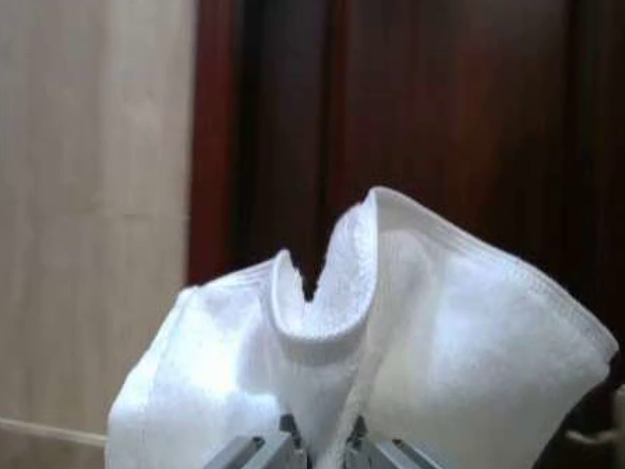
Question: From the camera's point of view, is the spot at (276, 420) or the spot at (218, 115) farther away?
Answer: spot at (218, 115)

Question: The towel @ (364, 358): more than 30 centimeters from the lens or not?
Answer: No

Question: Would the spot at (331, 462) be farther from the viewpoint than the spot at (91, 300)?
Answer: No

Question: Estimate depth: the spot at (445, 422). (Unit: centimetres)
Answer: 20.5

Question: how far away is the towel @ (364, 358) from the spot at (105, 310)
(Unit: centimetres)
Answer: 68.2

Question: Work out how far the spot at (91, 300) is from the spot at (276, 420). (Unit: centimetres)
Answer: 67.4

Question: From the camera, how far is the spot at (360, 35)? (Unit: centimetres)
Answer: 82.3

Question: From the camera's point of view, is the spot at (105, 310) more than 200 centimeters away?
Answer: No

